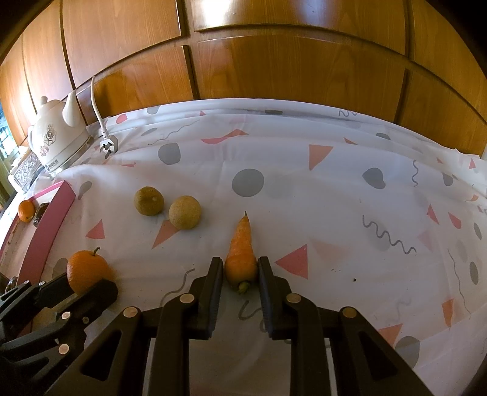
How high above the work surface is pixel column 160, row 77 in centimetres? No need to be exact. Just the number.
8
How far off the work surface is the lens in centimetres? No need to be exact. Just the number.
12
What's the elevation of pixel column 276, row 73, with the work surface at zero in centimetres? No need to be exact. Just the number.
6
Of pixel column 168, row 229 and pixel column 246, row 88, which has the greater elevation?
pixel column 246, row 88
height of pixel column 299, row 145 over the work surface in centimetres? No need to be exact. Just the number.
2
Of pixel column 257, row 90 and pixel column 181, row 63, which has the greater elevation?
pixel column 181, row 63
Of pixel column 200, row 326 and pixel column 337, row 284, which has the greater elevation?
pixel column 200, row 326
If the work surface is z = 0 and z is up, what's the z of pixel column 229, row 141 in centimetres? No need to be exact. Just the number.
2
